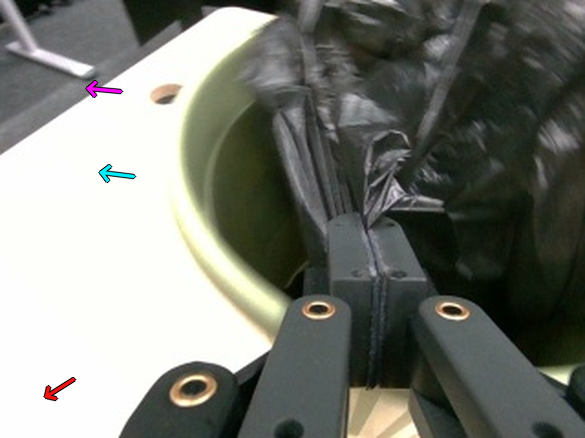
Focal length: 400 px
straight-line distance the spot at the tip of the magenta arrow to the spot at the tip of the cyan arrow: 57 in
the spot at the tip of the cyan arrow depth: 17 in
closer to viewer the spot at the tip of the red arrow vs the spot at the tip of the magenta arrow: the spot at the tip of the red arrow
